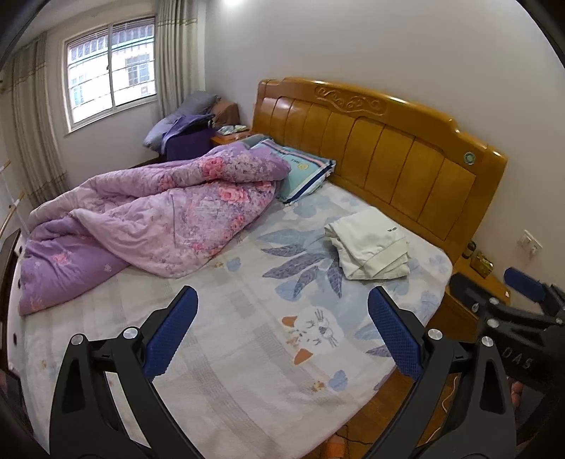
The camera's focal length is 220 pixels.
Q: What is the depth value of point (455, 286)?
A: Close to 647 millimeters.
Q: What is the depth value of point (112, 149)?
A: Close to 2169 millimeters.
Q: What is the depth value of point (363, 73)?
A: Close to 862 millimeters.
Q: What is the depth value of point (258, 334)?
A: Close to 556 millimeters.
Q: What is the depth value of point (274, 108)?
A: Close to 1403 millimeters.
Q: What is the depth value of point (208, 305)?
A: Close to 626 millimeters.
